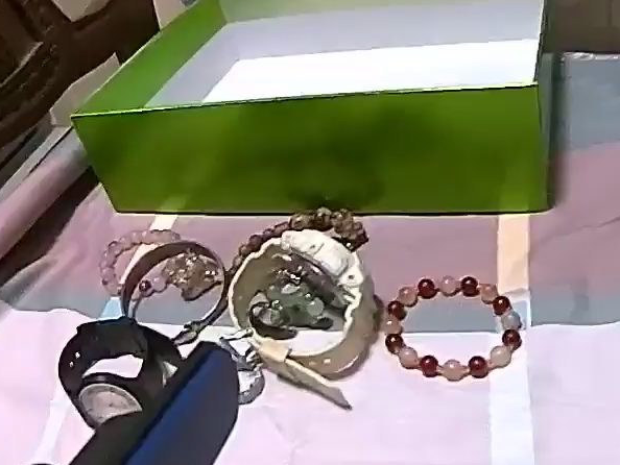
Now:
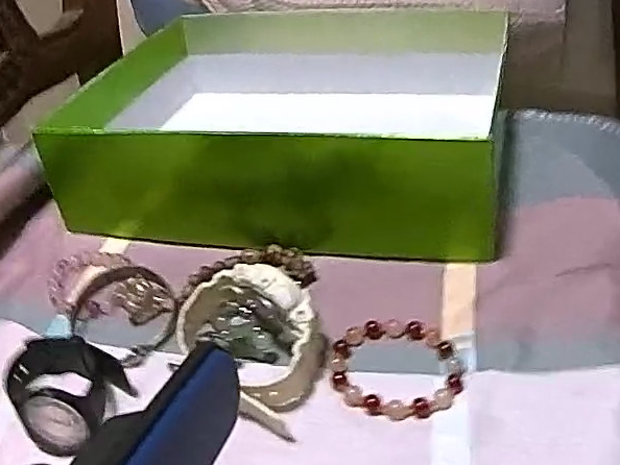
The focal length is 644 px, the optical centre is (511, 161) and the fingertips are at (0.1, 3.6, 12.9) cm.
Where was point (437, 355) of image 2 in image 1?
[493, 310]
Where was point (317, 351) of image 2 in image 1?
[370, 315]
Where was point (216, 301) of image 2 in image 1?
[266, 271]
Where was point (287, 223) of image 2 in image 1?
[337, 185]
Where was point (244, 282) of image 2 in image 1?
[293, 249]
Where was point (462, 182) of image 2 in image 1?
[511, 131]
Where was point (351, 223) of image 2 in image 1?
[401, 180]
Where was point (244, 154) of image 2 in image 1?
[288, 119]
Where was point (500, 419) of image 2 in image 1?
[558, 375]
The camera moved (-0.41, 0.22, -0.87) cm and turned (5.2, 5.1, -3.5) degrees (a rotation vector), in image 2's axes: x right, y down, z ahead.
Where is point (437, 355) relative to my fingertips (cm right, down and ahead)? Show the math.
Match in image 1: (493, 310)
Lens distortion: too large to triangulate
Estimated depth ~ 27.4 cm
Right of the camera ~ -3.2 cm
Down from the camera ~ 8.5 cm
Offset = (right, down, depth) - fingertips = (-3.2, 8.5, 27.4) - (0.1, 3.6, 12.9) = (-3.3, 4.9, 14.5) cm
Would closing now pinch that exact spot? no
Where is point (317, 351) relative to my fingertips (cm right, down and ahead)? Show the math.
Match in image 1: (370, 315)
Lens distortion: too large to triangulate
Estimated depth ~ 25.9 cm
Right of the camera ~ -8.3 cm
Down from the camera ~ 8.2 cm
Offset = (right, down, depth) - fingertips = (-8.3, 8.2, 25.9) - (0.1, 3.6, 12.9) = (-8.4, 4.6, 13.0) cm
Would closing now pinch that exact spot? no
